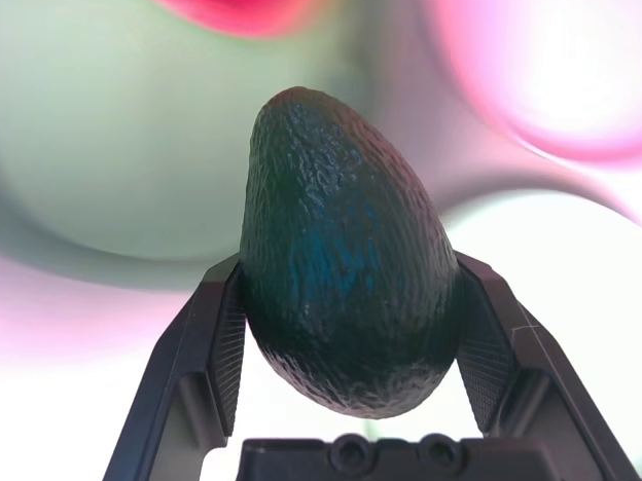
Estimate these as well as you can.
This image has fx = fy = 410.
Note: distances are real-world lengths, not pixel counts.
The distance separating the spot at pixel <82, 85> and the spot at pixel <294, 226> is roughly 16.5 cm.
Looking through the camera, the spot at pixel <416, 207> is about 10.2 cm away.
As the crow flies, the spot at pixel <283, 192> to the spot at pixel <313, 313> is 3.1 cm.
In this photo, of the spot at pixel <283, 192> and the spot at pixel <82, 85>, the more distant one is the spot at pixel <82, 85>.
